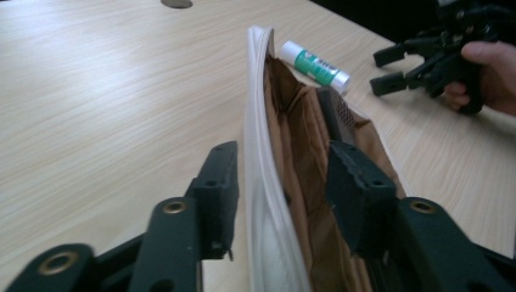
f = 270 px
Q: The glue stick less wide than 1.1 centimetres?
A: No
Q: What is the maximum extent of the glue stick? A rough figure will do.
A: It's 10 centimetres long.
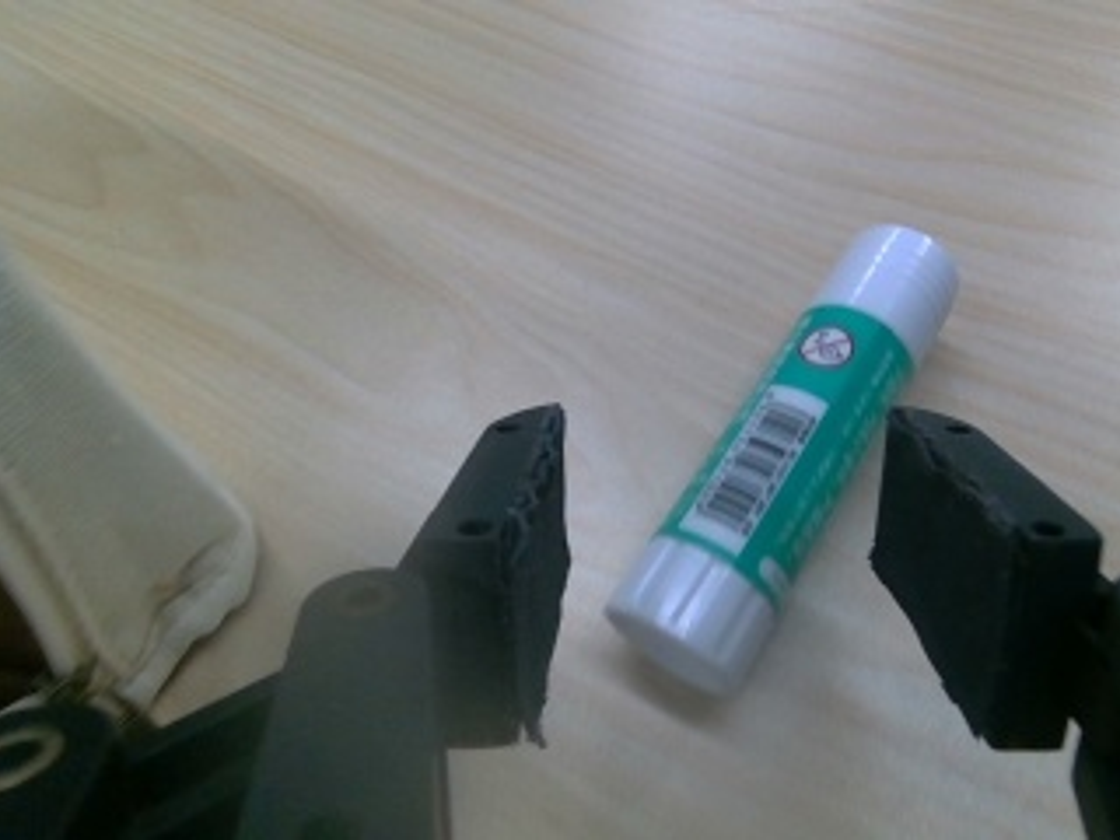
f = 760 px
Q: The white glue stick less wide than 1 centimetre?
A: No
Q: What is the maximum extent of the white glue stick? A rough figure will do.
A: It's 10 centimetres long.
